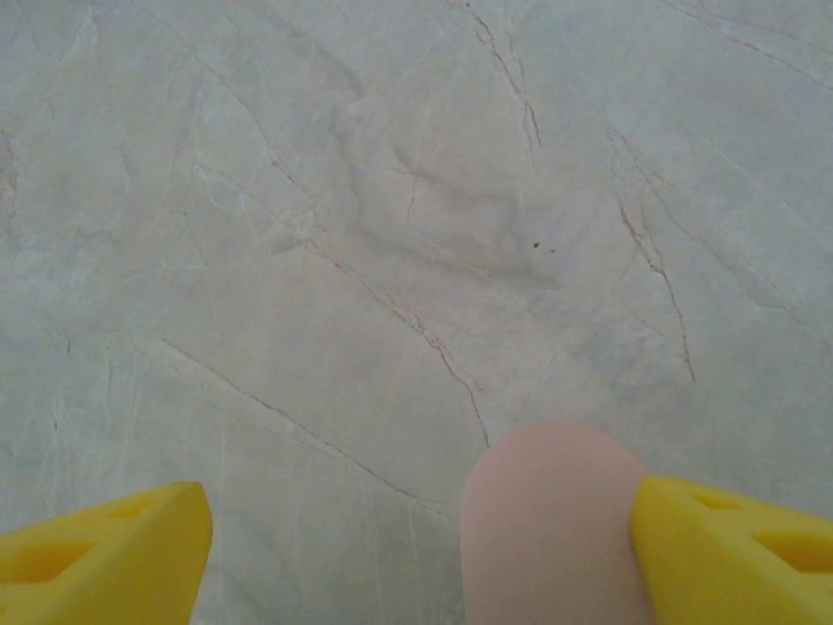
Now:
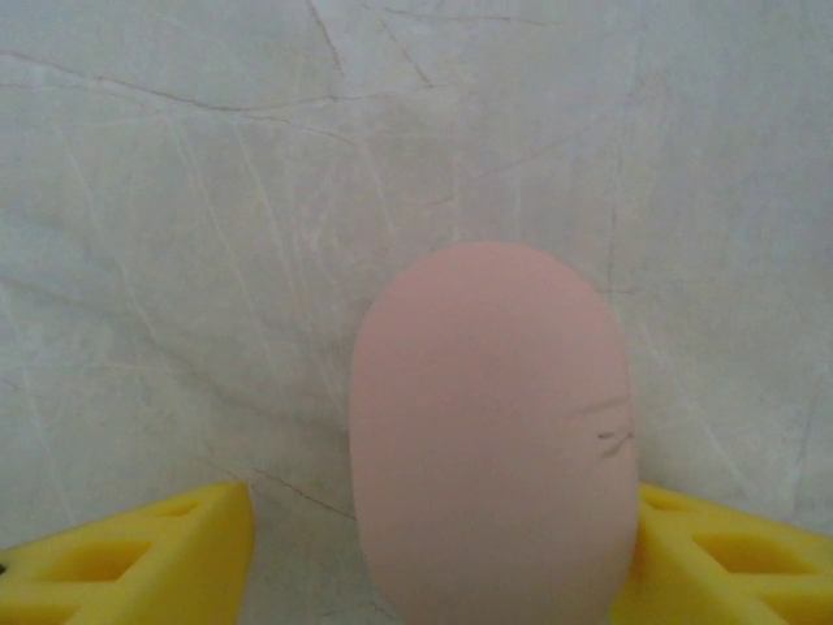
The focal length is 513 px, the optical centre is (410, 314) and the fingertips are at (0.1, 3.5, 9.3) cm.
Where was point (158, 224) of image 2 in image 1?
[336, 567]
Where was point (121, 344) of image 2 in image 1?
out of view
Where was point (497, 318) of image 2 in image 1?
out of view
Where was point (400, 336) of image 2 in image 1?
out of view
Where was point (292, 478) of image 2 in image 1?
out of view
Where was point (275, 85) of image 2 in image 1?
[445, 485]
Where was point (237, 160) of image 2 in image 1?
[405, 535]
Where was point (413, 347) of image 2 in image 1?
out of view
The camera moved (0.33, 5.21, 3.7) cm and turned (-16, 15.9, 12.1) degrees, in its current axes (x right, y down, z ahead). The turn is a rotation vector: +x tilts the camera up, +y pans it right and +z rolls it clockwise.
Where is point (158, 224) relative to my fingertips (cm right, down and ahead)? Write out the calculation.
In image 1: (336, 567)
Lens distortion: small
Without the rotation = (336, 567) rotated by (16, -15.9, -12.1) degrees = (236, 441)
Shift in y = 441 - 224 = 217 px
Pixels from centre = 441 - 314 = 127 px
Depth = (focal length * move down - pixels from centre * move ahead) / shift = (513 * 5.21 - 127 * 3.7) / 217 = (2672.73 - 469.9) / 217 = 2202.83 / 217 = 10.2 cm
Right of the camera = (x - centre x) * depth / focal length = (158 - 410) * 10.2 / 513 = -5.0 cm
Down from the camera = (y - centre y) * depth / focal length = (224 - 314) * 10.2 / 513 = -1.8 cm
From the fingertips = (right, down, depth) - fingertips = (-5.0, -1.8, 10.2) - (0.1, 3.5, 9.3) = (-5.1, -5.3, 0.9) cm
Would the fingertips close on that exact spot? no
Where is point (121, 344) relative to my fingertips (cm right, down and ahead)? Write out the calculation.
In image 1: out of view, so can't triangulate
Depth by eye ~ 10.0 cm
Right of the camera = (x - centre x) * depth / focal length = (121 - 410) * 10.0 / 513 = -5.6 cm
Down from the camera = (y - centre y) * depth / focal length = (344 - 314) * 10.0 / 513 = 0.6 cm
From the fingertips = (right, down, depth) - fingertips = (-5.6, 0.6, 10.0) - (0.1, 3.5, 9.3) = (-5.7, -2.9, 0.7) cm
Would the fingertips close on that exact spot? no
